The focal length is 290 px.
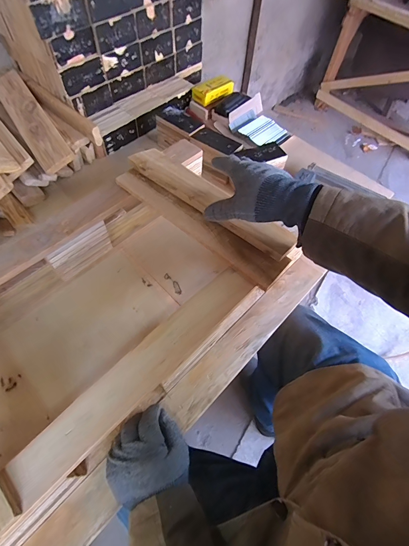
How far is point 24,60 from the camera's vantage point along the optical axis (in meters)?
0.738

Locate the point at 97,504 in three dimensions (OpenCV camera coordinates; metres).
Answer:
(-0.145, 0.313, 0.391)

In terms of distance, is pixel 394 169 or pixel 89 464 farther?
pixel 394 169

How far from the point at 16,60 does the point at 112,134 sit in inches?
13.23

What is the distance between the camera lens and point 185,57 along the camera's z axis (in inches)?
34.52

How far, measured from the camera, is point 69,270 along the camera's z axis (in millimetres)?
551

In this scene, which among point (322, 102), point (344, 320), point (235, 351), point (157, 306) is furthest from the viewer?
point (322, 102)

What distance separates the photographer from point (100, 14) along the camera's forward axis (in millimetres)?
647

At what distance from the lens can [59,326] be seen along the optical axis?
537 mm

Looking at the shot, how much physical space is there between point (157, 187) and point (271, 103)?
1.676 metres

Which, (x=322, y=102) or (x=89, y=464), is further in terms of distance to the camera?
(x=322, y=102)

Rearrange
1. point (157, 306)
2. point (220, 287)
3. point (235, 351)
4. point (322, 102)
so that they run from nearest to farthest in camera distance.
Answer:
point (220, 287) → point (235, 351) → point (157, 306) → point (322, 102)

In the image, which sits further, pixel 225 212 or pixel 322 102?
pixel 322 102

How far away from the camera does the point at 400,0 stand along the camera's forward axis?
1254 mm

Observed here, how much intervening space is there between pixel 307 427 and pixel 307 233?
0.305m

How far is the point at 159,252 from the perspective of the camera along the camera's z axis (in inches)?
24.59

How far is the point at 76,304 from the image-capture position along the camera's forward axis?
22.01 inches

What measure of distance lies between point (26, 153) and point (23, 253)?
315 millimetres

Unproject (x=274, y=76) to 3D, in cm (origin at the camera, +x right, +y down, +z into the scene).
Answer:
(41.0, -114.5, 167.8)

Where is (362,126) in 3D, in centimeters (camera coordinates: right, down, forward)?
(95.6, -89.1, 175.0)

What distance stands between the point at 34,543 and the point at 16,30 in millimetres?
964

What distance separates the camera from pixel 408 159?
5.436 ft

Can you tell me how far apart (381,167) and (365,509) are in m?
1.848
